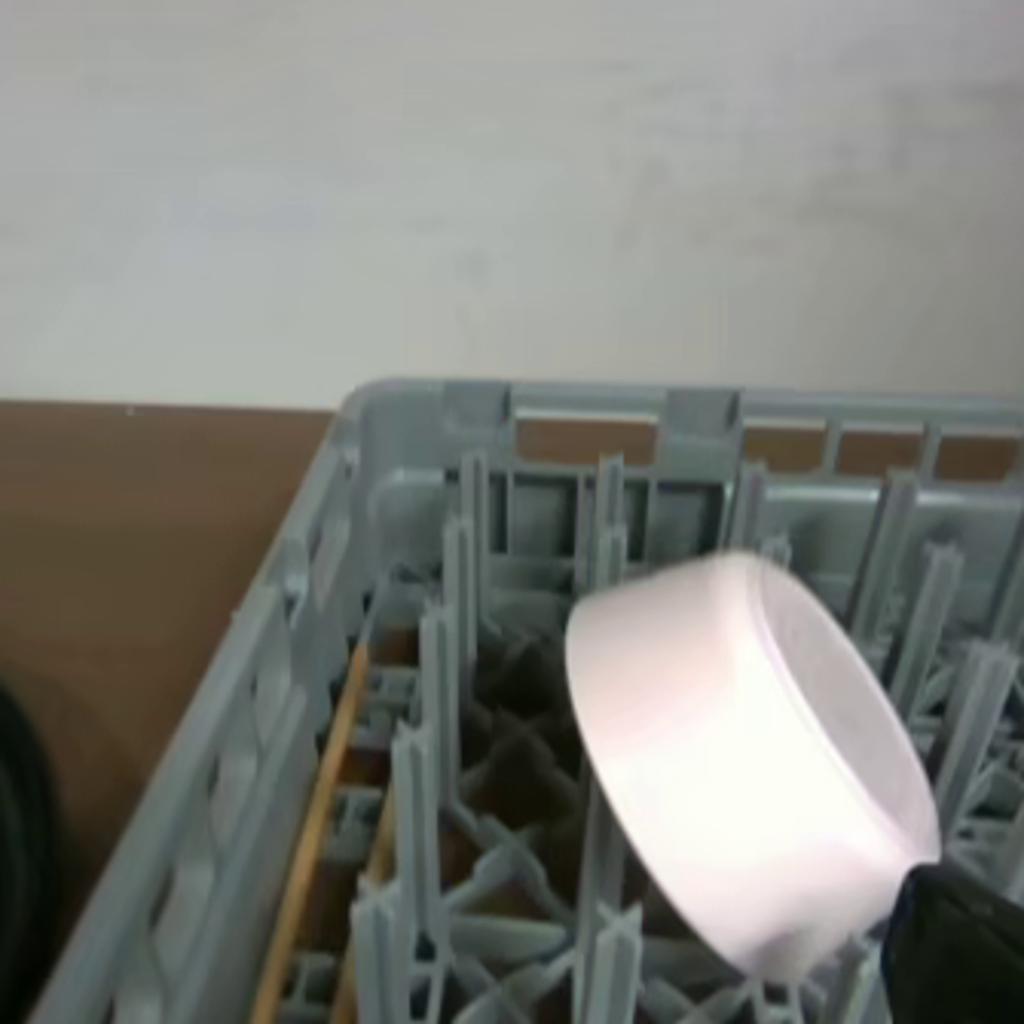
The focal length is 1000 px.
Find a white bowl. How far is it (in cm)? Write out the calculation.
Location: (759, 774)
Edge pixels: (646, 578), (853, 931)
Apparent size = √((853 - 646)² + (931 - 578)²) = 409 px
True size ≈ 10.1 cm
Depth = focal length · true size / apparent size = 1000 · 10.1 / 409 = 24.7 cm
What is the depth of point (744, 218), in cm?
56.0
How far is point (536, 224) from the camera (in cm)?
58.1
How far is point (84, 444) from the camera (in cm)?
63.8
